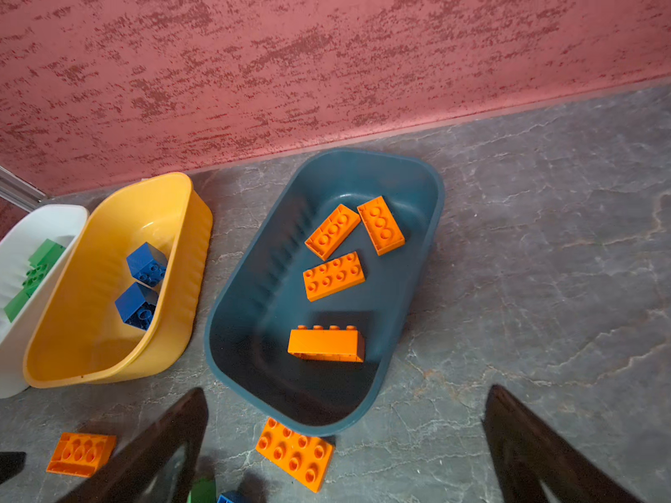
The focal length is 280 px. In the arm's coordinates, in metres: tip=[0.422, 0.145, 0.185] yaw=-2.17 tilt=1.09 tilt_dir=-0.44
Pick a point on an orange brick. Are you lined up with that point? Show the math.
Orange brick: at (294, 453)
Where the gripper would land, going straight down: (399, 430)
Error right in the image ≈ -0.087 m
Error up in the image ≈ -0.014 m
Image right, in the arm's axes = (cos(yaw), sin(yaw)) = (cos(-2.17), sin(-2.17)) = (-0.564, -0.826)
Image up, in the arm's axes = (-sin(yaw), cos(yaw)) = (0.826, -0.564)
Move = error right * image right + error up * image up = -0.087 * (-0.564, -0.826) + (-0.014) * (0.826, -0.564) = (0.038, 0.080) m
Target = tip + move = (0.422, 0.145) + (0.038, 0.080) = (0.460, 0.225) m
Distance to move = sqrt(0.038^2 + 0.080^2) = 0.089 m
Lined up (within 0.02 m)? 0.089 >= 0.02, so no
